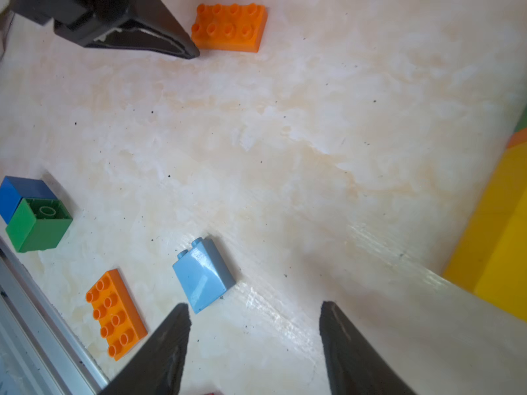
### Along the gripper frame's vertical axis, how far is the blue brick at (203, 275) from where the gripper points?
1.5 inches down

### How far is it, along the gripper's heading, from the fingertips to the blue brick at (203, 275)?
2.3 inches

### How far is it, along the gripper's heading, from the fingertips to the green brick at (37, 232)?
4.4 inches

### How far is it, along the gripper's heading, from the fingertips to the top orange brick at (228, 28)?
6.2 inches

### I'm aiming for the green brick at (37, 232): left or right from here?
Left

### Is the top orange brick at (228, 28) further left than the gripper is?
Yes

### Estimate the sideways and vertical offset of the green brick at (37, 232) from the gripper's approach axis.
8.3 inches left, 1.7 inches down

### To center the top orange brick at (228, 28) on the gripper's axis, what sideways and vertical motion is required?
0.9 inches left, 4.7 inches up

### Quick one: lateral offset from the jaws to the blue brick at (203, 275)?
1.5 inches left

